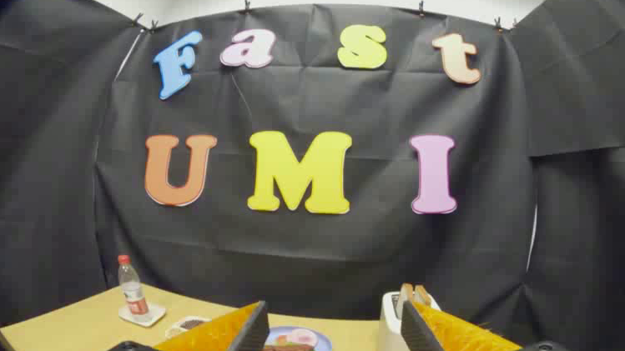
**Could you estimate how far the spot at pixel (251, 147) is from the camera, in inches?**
36.0 in

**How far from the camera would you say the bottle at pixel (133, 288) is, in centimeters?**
51.8 cm

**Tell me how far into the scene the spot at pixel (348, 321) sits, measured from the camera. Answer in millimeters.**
663 mm

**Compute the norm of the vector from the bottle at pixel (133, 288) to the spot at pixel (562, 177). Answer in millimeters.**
1340 mm

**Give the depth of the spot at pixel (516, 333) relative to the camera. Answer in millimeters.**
584 mm

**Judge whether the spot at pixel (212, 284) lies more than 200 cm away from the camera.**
no

